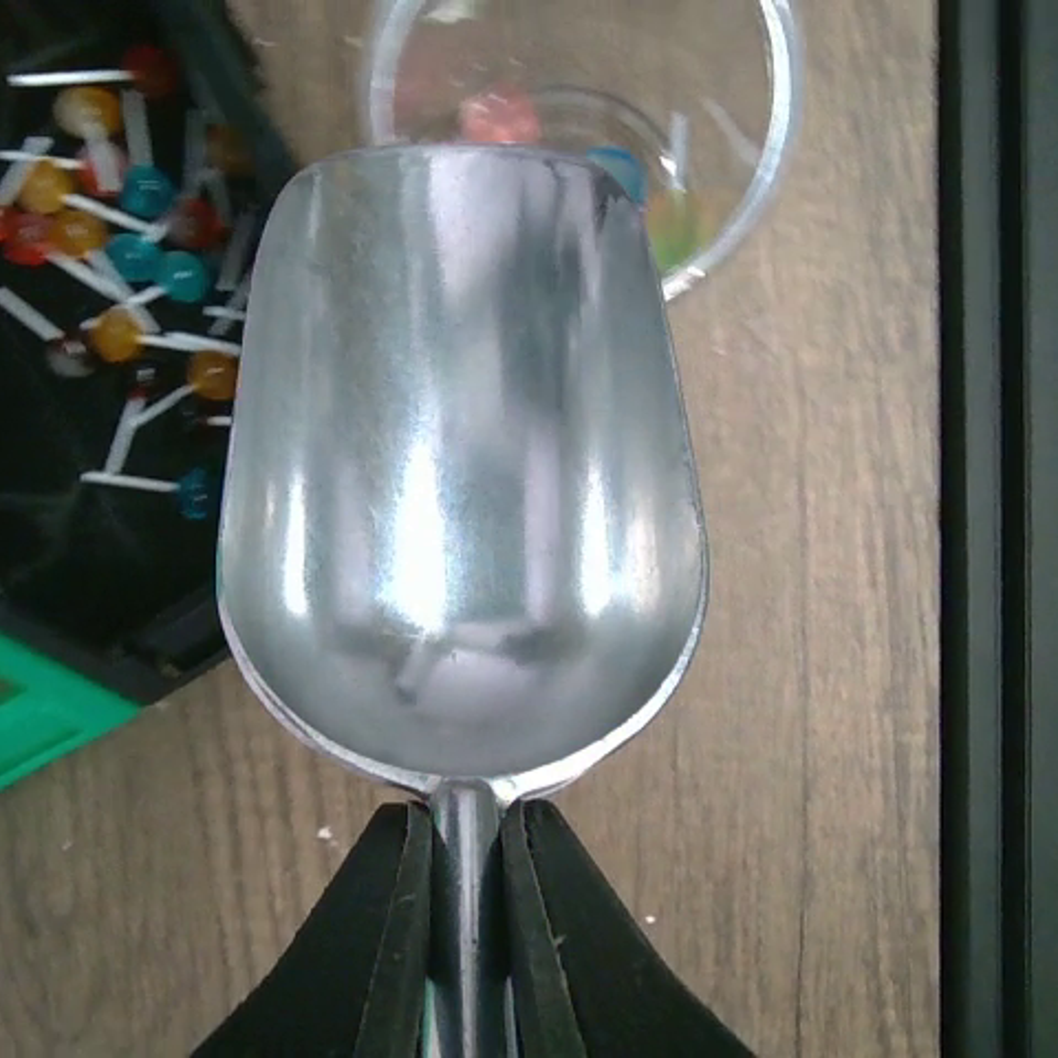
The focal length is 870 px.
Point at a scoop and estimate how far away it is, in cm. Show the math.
Pixel: (466, 560)
Endpoints: (221, 601), (704, 601)
Size in the image = 704 - 221 = 483 px
Real size ~ 5.5 cm
Depth = focal length * real size / size in the image = 870 * 5.5 / 483 = 9.9 cm
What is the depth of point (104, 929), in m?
0.289
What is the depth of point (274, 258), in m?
0.105
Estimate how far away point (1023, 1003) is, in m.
0.271
